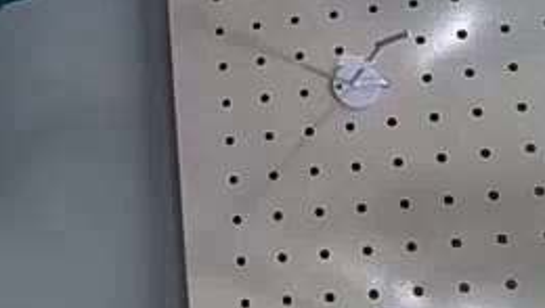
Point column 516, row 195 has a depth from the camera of 0.326 m.
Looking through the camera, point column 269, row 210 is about 0.326 m away.
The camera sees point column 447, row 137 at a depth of 0.333 m.
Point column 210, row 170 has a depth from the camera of 0.331 m.
